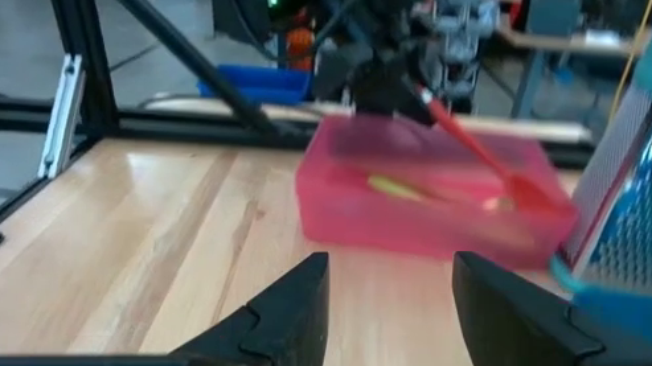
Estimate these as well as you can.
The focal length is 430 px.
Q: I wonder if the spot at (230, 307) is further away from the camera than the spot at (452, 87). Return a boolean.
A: False
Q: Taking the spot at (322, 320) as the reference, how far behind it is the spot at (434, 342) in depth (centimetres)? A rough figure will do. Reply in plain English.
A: Close to 22 centimeters.
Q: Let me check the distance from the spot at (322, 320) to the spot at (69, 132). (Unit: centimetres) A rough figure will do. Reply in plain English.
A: I get 53 centimeters.
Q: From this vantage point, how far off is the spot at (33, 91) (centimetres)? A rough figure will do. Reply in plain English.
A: 268 centimeters from the camera.
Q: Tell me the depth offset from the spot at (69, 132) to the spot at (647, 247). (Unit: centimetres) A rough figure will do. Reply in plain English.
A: Depth difference is -18 centimeters.
